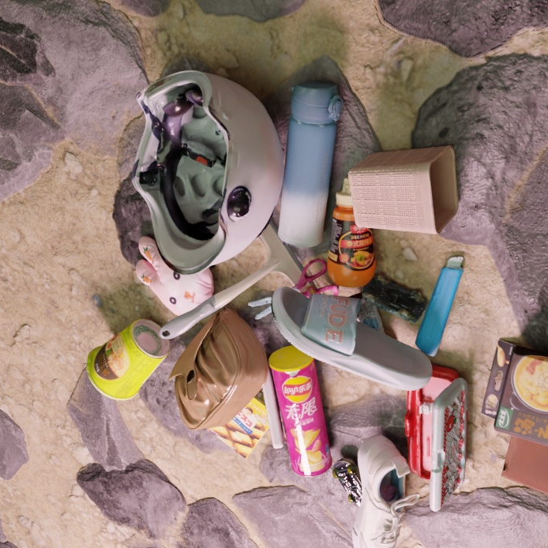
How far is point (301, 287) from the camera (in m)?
1.038
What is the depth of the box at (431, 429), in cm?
104.5
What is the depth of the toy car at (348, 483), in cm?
119.9
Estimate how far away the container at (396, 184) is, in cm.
89.9
